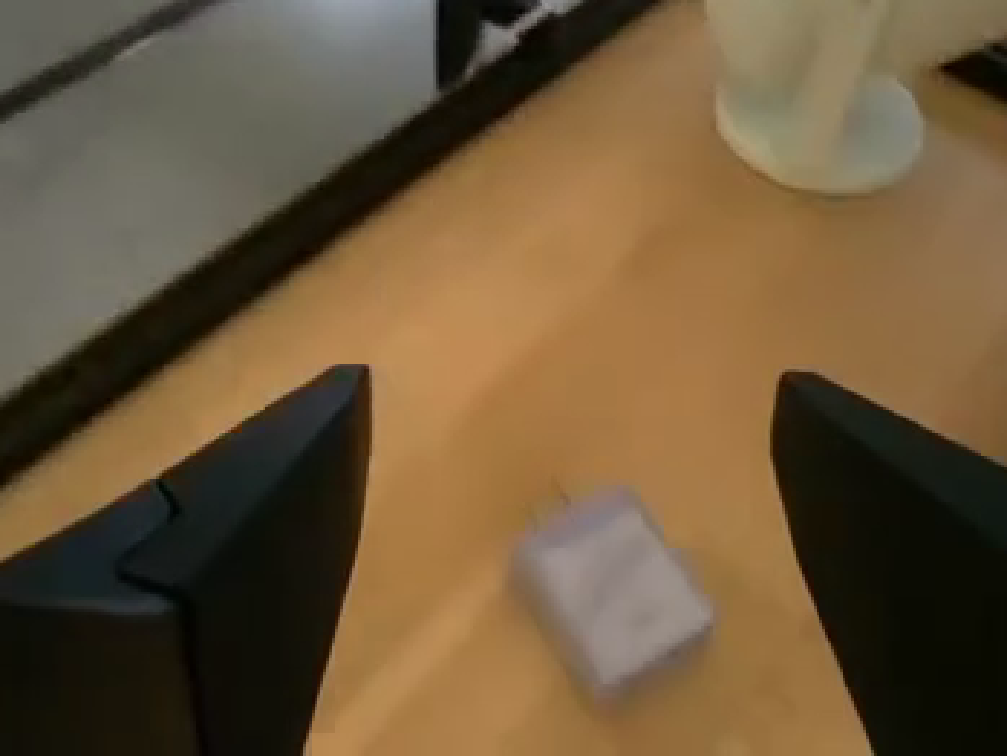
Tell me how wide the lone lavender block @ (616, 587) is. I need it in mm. about 46 millimetres
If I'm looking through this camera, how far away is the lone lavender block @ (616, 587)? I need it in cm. about 29.5 centimetres
